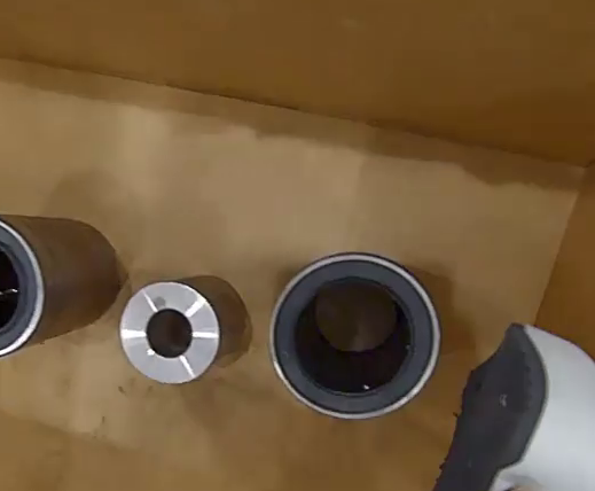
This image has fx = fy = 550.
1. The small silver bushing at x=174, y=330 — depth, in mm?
about 202 mm
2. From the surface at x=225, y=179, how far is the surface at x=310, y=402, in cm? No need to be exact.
about 11 cm
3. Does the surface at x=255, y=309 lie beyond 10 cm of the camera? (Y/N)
Y
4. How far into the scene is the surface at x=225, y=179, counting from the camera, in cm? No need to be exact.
about 24 cm
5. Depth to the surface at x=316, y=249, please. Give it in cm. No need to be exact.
about 24 cm
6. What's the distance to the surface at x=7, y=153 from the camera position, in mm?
about 251 mm
